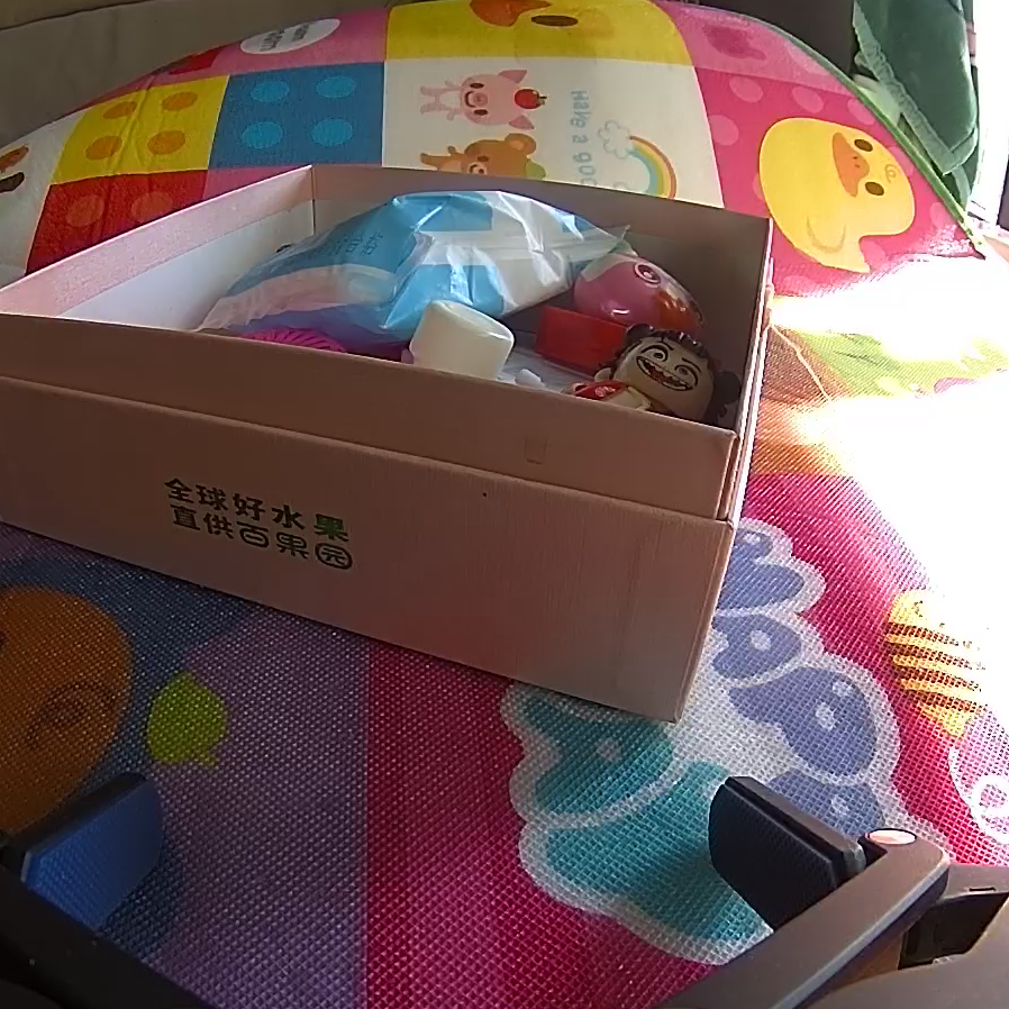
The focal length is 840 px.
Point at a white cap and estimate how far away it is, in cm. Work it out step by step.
Pixel: (457, 339)
Endpoints: (416, 328), (509, 351)
Apparent size = sqrt((509 - 416)^2 + (351 - 328)^2) = 96 px
Physical size: about 2.6 cm
Distance from the camera = focal length * physical size / apparent size = 840 * 2.6 / 96 = 22.8 cm
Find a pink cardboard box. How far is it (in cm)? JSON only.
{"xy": [538, 537], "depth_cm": 16.0}
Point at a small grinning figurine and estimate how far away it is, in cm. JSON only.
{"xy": [663, 370], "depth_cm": 20.5}
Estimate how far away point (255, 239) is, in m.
0.306
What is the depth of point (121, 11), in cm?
96.7
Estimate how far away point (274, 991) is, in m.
0.127
